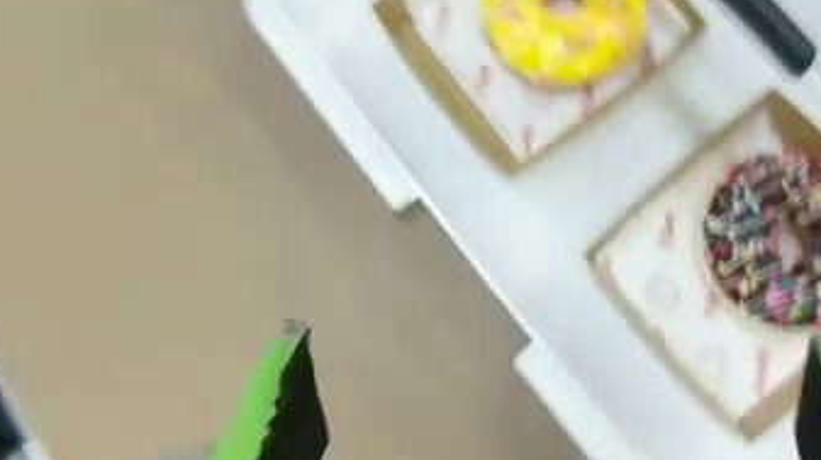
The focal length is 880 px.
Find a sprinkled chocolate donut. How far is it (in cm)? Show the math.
Position in the image: (783, 195)
Edge pixels: (775, 155), (803, 325)
Apparent size = √((803 - 775)² + (325 - 155)²) = 172 px
Real size ≈ 8.9 cm
Depth = focal length × real size / apparent size = 880 × 8.9 / 172 = 45.5 cm
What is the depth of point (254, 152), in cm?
49.1
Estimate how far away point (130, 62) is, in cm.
51.0
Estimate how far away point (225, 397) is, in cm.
44.7
